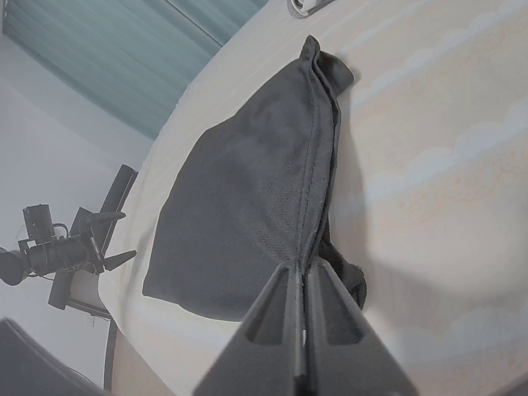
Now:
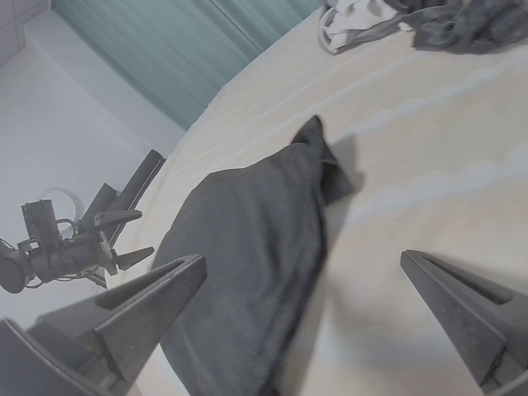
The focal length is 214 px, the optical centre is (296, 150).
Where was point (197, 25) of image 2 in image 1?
[156, 27]
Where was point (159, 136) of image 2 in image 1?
[127, 150]
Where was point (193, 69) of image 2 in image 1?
[155, 74]
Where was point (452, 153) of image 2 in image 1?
[428, 35]
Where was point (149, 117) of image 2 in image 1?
[115, 131]
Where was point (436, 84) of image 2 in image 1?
[403, 5]
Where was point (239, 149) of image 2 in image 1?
[225, 114]
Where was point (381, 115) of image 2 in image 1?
[363, 35]
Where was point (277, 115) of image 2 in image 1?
[259, 75]
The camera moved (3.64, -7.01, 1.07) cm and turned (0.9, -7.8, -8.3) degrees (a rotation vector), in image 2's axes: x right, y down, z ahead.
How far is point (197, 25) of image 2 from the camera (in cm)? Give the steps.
Match in image 1: (156, 27)
Lens distortion: too large to triangulate
Depth by eye ≈ 146.4 cm
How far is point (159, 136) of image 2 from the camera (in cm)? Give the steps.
Match in image 1: (127, 150)
Lens distortion: too large to triangulate
Depth by eye ≈ 228.1 cm
